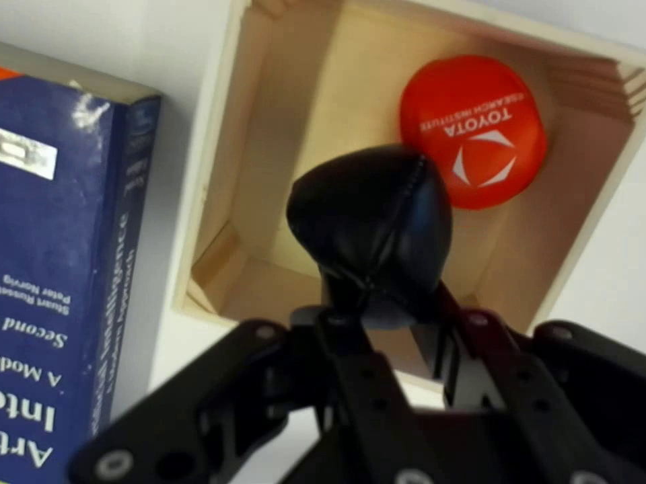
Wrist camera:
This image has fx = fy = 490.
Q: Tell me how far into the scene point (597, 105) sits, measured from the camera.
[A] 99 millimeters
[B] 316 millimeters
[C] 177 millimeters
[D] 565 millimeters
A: [C]
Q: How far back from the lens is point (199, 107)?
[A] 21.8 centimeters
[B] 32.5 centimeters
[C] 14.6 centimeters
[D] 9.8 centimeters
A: [A]
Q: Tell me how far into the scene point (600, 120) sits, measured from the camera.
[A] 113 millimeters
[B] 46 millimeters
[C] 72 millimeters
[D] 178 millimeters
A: [D]
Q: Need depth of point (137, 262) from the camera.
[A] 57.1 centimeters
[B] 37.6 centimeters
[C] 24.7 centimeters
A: [C]
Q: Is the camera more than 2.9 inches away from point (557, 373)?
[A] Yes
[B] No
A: [A]
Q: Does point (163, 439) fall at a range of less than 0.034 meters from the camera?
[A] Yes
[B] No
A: [B]
